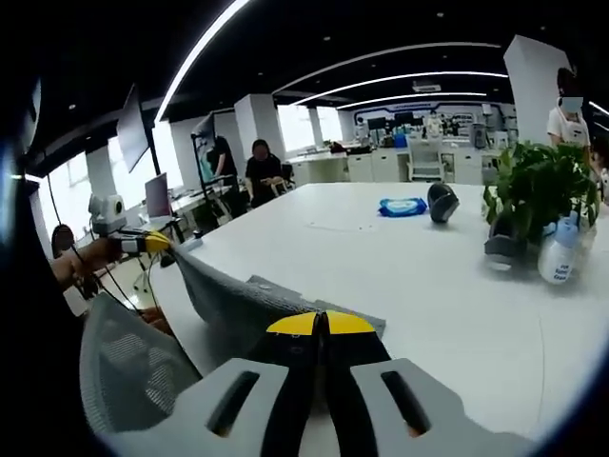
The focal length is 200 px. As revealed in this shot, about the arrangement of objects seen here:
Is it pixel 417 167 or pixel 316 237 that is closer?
pixel 316 237

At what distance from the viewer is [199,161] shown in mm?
1823

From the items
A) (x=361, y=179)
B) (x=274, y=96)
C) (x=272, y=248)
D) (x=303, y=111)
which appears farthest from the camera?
(x=303, y=111)

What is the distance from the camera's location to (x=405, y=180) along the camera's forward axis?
2748mm

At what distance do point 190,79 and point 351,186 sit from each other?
361.4 centimetres

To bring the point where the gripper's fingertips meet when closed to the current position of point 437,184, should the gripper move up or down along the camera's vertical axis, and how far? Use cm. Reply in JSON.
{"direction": "up", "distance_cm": 19.0}

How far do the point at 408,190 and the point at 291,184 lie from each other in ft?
10.531

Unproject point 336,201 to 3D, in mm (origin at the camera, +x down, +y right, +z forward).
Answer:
(-98, 99, 959)

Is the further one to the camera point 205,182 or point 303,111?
point 303,111

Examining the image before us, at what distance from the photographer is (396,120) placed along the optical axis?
201.87 inches

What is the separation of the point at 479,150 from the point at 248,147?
185.37 inches

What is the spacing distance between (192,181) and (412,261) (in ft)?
16.426

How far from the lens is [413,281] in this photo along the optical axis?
372 mm

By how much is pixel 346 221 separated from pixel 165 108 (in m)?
4.172

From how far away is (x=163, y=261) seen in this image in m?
0.630

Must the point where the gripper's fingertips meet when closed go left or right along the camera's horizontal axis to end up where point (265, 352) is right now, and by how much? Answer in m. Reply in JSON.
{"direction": "left", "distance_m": 0.031}

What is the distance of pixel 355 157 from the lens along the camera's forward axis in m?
2.889

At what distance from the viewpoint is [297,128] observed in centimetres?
556.8

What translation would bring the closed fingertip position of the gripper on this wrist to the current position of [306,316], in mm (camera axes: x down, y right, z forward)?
(-5, -16, -28)

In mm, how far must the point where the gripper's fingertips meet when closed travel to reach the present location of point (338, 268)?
356

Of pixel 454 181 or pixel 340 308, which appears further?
pixel 454 181

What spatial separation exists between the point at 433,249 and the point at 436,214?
14.3cm

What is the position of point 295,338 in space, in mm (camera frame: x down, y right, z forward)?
(51, -9, 77)

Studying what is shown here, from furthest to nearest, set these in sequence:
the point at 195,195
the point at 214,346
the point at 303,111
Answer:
1. the point at 303,111
2. the point at 195,195
3. the point at 214,346

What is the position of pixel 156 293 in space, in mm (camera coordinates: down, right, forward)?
(232, -512, 467)

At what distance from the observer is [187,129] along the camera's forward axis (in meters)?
3.871

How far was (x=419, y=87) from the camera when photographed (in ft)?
15.280
